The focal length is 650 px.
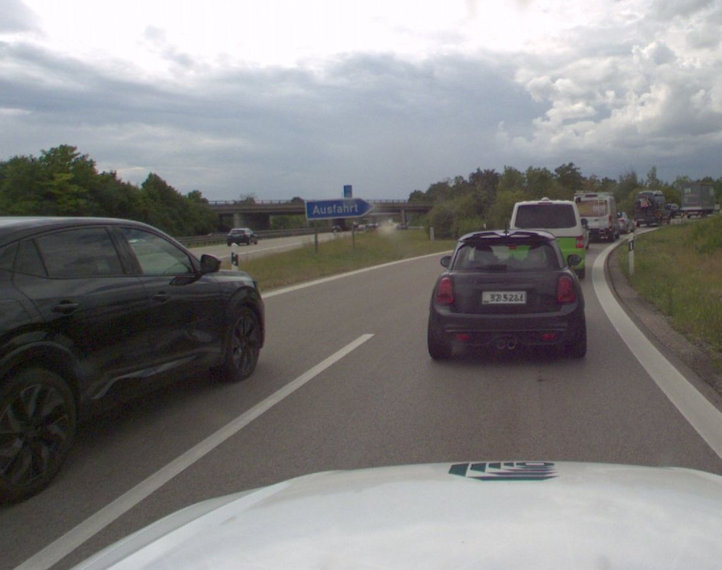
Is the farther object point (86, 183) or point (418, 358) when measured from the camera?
point (86, 183)

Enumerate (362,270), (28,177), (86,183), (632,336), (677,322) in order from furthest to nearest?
(86,183) > (28,177) > (362,270) > (677,322) > (632,336)

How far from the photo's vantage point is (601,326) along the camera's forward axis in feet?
27.8

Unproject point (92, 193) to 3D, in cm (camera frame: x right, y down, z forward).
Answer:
(-3119, -1140, 8598)

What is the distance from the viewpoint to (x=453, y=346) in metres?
7.02

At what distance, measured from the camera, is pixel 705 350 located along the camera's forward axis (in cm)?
700

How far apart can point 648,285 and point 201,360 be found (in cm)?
864

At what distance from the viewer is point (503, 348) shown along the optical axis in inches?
288

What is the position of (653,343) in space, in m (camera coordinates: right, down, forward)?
(3.52, 0.72, 7.29)

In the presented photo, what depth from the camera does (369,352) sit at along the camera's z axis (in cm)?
778

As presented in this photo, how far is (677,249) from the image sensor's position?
25786 mm

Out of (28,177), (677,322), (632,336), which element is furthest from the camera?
(28,177)

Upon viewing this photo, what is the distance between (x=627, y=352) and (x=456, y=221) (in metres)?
53.5

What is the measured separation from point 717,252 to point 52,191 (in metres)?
74.1

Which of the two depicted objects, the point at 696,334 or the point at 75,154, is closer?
the point at 696,334

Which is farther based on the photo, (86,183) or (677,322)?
(86,183)

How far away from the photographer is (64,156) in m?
84.5

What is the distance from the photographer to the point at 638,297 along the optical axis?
11.8m

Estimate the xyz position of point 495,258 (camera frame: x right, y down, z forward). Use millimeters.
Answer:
(1841, -337, 8440)

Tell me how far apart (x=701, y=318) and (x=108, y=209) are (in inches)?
3394

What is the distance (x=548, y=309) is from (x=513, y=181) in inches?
2805

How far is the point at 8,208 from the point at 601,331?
75405mm

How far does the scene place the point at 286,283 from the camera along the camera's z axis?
1648 cm
